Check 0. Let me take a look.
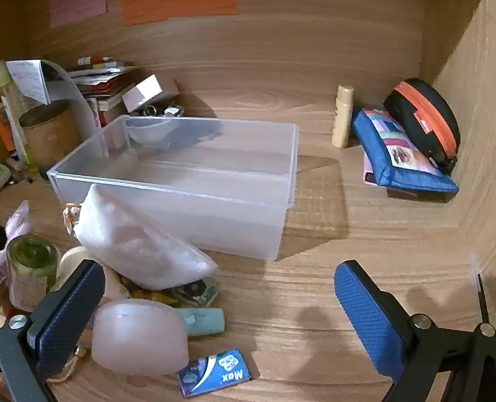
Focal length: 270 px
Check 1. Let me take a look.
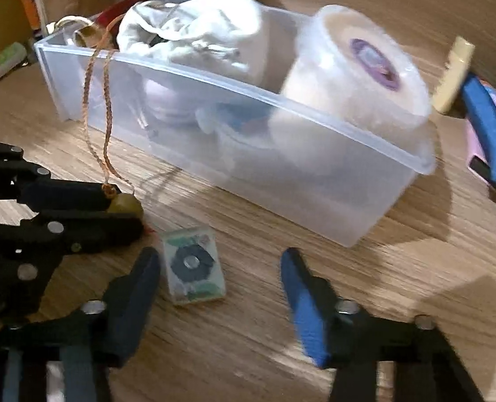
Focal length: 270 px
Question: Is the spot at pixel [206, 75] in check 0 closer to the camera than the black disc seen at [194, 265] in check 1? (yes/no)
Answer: no

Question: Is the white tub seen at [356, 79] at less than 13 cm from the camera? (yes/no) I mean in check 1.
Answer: yes

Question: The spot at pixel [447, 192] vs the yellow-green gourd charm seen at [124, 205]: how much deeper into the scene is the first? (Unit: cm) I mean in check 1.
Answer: approx. 6 cm

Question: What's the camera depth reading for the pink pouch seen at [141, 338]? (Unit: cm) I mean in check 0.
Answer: approx. 14 cm

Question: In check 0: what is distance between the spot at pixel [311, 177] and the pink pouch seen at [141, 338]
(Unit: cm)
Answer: approx. 30 cm

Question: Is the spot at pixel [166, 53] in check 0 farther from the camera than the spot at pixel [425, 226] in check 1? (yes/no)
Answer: yes

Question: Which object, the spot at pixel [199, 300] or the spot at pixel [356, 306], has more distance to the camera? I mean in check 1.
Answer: the spot at pixel [199, 300]

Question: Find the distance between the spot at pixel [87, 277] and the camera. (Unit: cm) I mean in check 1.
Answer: approx. 12 cm

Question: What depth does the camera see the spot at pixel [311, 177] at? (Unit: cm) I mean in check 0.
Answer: approx. 37 cm

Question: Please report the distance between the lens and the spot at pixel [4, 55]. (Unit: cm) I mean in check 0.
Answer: approx. 32 cm

